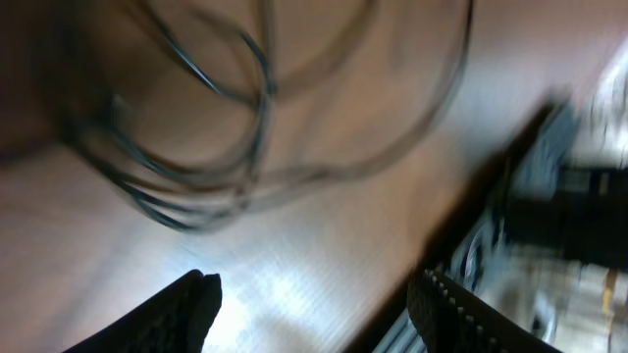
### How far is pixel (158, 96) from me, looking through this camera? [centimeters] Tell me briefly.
The camera is separated from pixel (158, 96) by 19.8 cm.

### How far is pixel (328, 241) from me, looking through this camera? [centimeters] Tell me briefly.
The camera is separated from pixel (328, 241) by 26.7 cm.

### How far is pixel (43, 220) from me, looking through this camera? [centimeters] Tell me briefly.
The camera is separated from pixel (43, 220) by 17.3 cm.

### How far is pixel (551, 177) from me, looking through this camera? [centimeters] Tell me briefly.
The camera is separated from pixel (551, 177) by 39.0 cm.

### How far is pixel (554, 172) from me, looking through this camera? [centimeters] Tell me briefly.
The camera is separated from pixel (554, 172) by 39.5 cm.

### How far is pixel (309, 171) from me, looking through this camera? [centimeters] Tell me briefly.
The camera is separated from pixel (309, 171) by 25.4 cm.

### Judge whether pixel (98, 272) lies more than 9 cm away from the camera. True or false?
true

